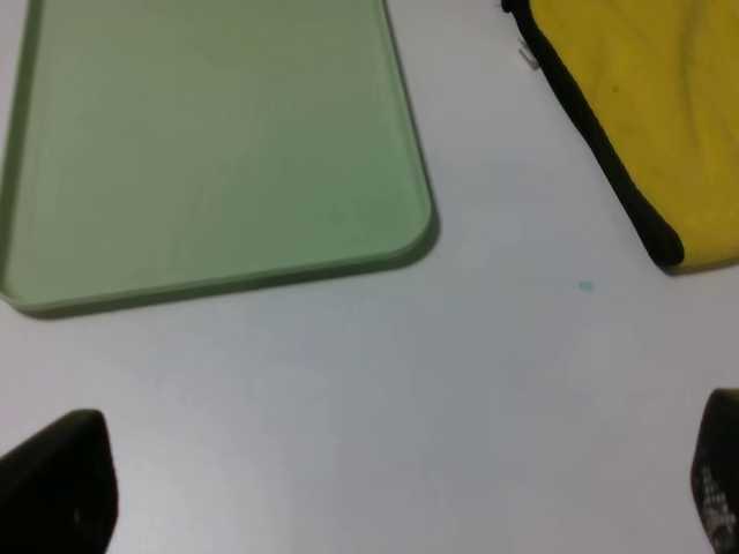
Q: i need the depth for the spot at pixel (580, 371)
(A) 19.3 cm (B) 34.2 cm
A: B
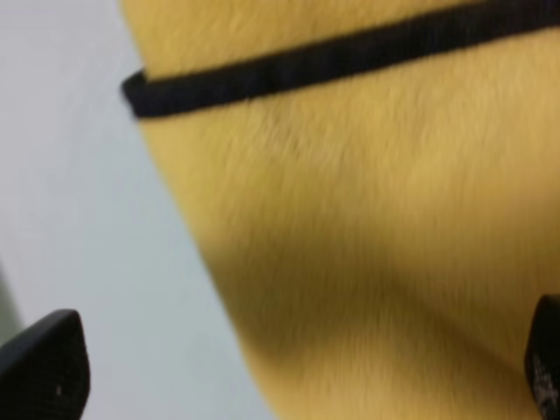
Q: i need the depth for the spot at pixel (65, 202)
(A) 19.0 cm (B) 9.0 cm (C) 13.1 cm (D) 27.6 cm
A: A
